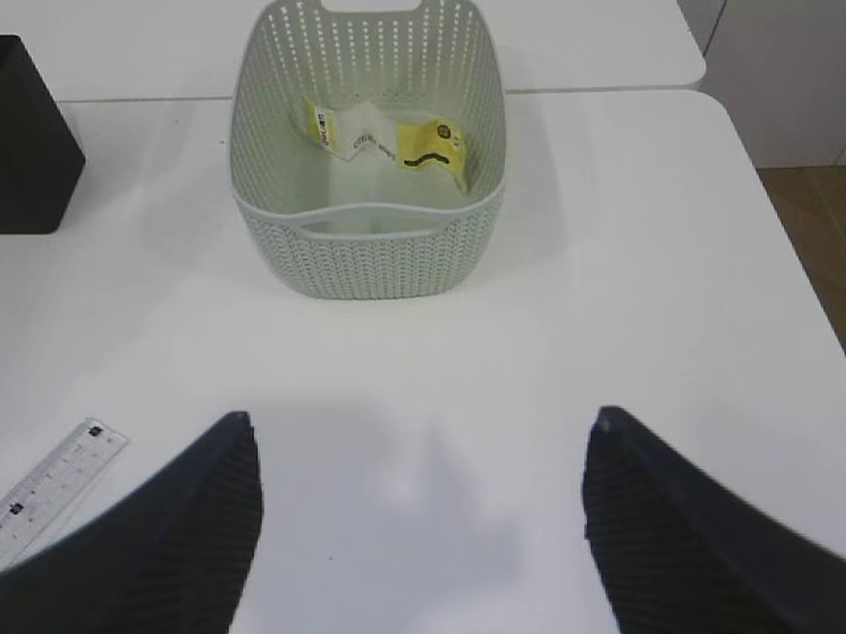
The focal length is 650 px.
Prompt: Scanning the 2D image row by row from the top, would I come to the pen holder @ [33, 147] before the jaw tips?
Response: yes

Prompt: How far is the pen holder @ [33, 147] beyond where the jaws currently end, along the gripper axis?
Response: 31.7 centimetres

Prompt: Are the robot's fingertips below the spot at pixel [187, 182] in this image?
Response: yes

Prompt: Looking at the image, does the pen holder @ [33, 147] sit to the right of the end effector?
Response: no

